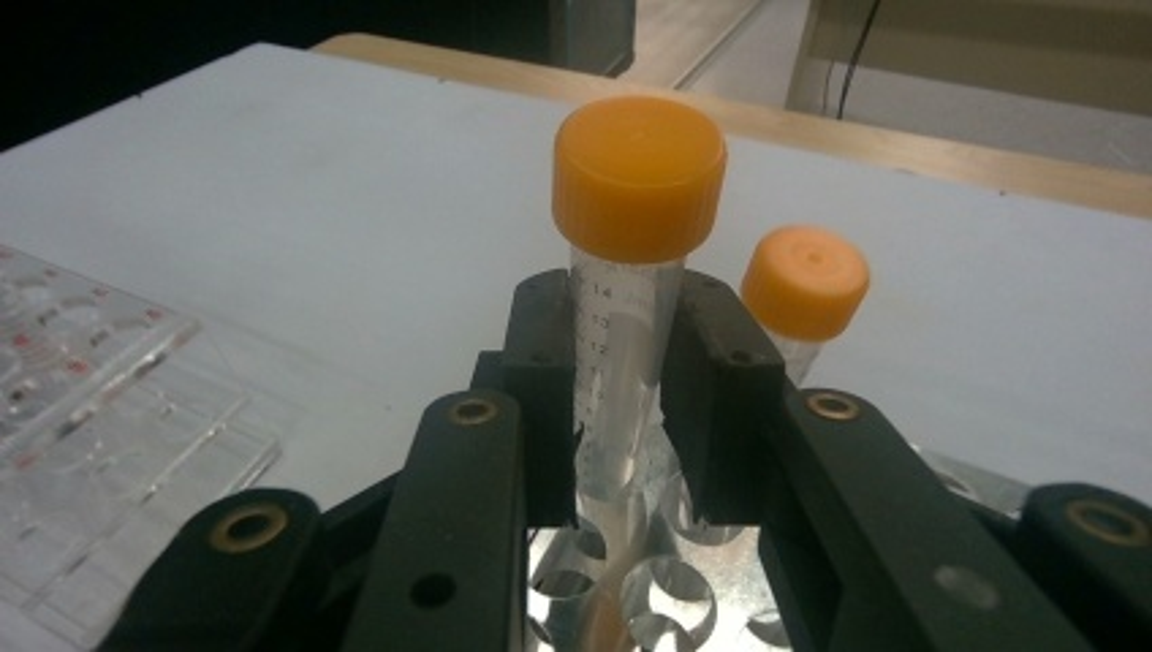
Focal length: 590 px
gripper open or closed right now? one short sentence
It's closed around a capped tube.
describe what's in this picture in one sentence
A black gripper holds a clear graduated tube with an orange cap above a shiny rack with round holes, with a second orange-capped tube behind it and a clear plastic plate with red markings to the left on a white-covered table.
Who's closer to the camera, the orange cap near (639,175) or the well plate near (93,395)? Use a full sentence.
Measured from the camera, the closer of the orange cap near (639,175) and the well plate near (93,395) is the orange cap.
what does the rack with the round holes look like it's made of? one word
Metal
